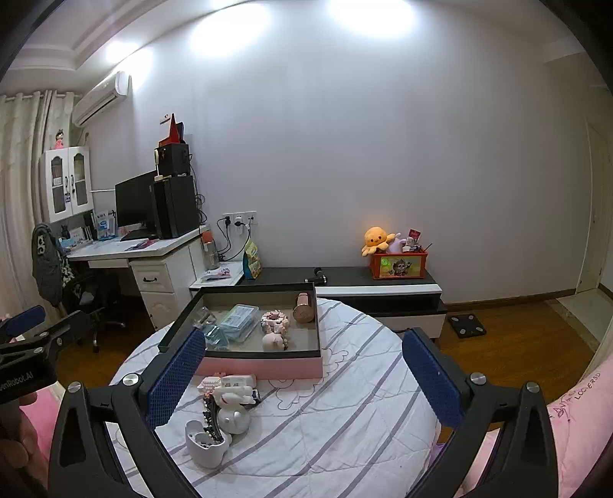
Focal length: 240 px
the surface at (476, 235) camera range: 53.1 in.
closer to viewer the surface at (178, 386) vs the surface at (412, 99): The surface at (178, 386).
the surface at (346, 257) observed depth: 60.4 in.
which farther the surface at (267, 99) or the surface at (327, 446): The surface at (267, 99).
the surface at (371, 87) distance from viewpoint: 44.5 in.
